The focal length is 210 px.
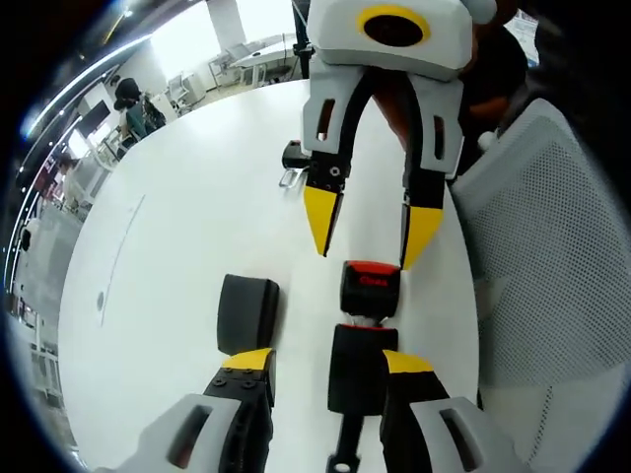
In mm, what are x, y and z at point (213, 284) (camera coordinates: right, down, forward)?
(-125, 37, 209)

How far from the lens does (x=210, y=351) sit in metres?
0.176

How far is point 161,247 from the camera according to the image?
244 mm

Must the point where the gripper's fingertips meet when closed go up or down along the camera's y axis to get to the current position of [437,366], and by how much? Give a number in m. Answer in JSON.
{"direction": "down", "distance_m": 0.045}

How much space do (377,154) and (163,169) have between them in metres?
0.459

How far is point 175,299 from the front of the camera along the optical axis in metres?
0.206

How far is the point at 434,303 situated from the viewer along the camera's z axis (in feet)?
0.572

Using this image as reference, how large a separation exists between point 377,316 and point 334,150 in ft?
0.414

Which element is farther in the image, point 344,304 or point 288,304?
point 288,304

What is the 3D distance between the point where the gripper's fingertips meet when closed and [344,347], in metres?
0.030

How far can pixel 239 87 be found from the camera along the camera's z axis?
7.884 ft

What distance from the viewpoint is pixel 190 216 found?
26.0cm

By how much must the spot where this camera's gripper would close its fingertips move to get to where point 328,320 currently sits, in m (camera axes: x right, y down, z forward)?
(0.000, 0.004, 0.065)

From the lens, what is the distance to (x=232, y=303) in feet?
0.544

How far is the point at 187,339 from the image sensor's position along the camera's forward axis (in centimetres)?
18.3

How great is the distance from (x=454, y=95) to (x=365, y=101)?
5.6 cm

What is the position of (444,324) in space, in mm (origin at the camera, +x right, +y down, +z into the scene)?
(111, 68, 164)

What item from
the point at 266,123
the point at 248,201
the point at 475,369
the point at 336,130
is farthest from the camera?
the point at 266,123

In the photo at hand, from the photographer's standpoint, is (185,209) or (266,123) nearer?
(185,209)

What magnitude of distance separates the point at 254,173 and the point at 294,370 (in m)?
0.257

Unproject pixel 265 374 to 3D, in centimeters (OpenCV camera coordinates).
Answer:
(-2.6, 5.4, 7.7)

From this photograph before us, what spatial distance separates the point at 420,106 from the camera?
87 millimetres

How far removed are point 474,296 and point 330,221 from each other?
0.166m

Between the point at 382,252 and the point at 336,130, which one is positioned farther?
the point at 382,252

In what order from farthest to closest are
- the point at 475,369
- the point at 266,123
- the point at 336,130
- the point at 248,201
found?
the point at 266,123, the point at 248,201, the point at 475,369, the point at 336,130

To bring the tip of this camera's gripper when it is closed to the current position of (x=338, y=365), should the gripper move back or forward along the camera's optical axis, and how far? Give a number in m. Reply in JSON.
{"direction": "forward", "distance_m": 0.021}

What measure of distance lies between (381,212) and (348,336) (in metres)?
0.140
